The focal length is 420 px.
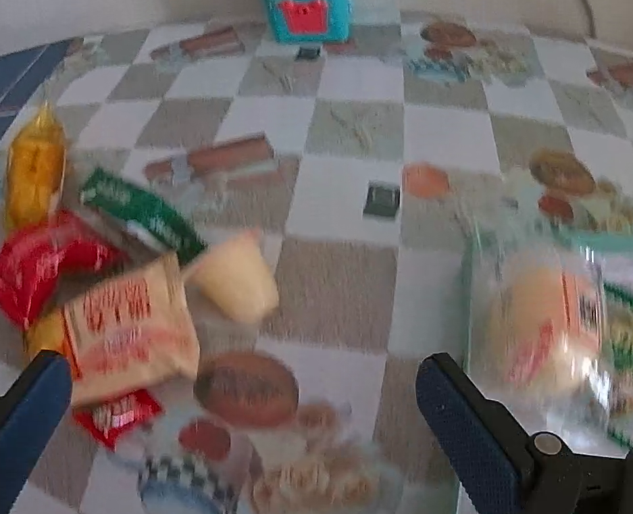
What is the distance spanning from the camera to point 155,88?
0.330 meters

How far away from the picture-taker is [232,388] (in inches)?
7.77

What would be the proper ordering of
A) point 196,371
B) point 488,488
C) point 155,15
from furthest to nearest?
point 155,15
point 196,371
point 488,488

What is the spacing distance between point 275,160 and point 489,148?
5.82 inches

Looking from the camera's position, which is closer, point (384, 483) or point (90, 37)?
point (384, 483)

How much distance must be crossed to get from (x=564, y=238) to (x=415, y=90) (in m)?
0.164

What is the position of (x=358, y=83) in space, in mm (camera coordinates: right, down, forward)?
(37, -135, 306)

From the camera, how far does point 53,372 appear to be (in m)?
0.084

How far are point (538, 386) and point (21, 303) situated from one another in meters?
0.245

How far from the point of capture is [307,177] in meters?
0.260

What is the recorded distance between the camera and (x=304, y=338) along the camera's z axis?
20.8cm

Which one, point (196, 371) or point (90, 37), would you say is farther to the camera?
point (90, 37)

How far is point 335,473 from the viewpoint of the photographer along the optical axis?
174mm

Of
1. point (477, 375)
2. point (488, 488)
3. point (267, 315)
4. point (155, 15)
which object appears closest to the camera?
point (488, 488)

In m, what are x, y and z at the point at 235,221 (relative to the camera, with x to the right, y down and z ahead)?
(-0.049, -0.022, 0.248)

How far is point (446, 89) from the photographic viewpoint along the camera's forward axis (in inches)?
11.65

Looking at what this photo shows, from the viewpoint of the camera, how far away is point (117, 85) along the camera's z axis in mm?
341

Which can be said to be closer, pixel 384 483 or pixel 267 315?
pixel 384 483

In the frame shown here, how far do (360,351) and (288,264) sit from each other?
0.063 m

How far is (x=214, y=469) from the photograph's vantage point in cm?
17.6

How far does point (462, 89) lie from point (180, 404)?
0.965ft

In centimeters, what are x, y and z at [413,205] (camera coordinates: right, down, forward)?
(5.9, -3.0, 24.4)

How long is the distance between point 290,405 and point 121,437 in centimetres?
9.0
